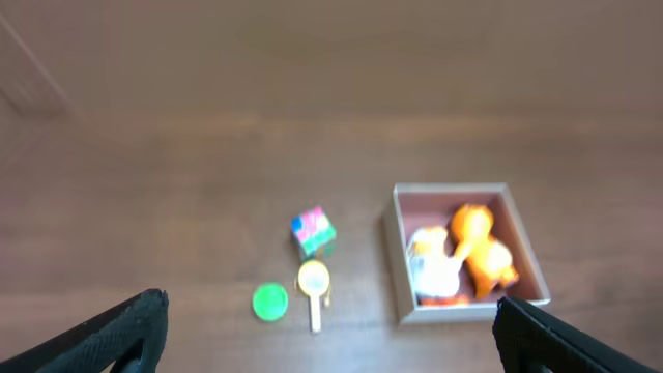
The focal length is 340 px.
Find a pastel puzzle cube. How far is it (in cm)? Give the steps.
Location: (314, 232)
Edge pixels: (307, 211), (321, 255)
Span in pixels = sqrt((321 - 307)^2 + (255 - 211)^2) = 46 px
Actual span ≈ 7.2 cm
Distance = focal length * actual span / span in pixels = 340 * 7.2 / 46 = 53.2 cm
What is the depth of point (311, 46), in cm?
60.7
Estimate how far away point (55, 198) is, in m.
0.585
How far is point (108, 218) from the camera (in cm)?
57.2
